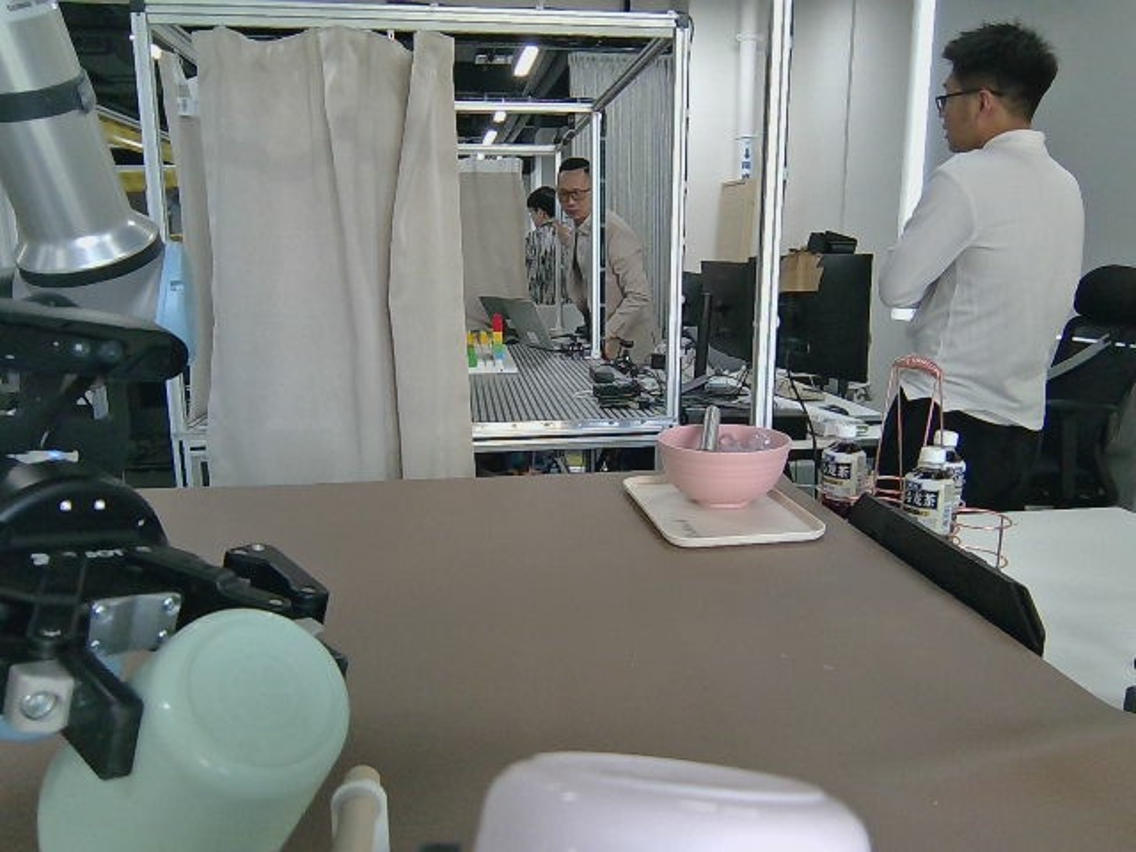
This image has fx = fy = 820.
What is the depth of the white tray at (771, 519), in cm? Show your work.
Actual span ≈ 26.0 cm
Edge pixels: (642, 507), (825, 530)
Span in pixels = sqrt((825 - 642)^2 + (530 - 507)^2) = 184 px
Distance from the camera = focal length * actual span / span in pixels = 820 * 26.0 / 184 = 115.9 cm
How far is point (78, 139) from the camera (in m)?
0.663
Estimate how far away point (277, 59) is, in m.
1.821
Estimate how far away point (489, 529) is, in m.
1.130
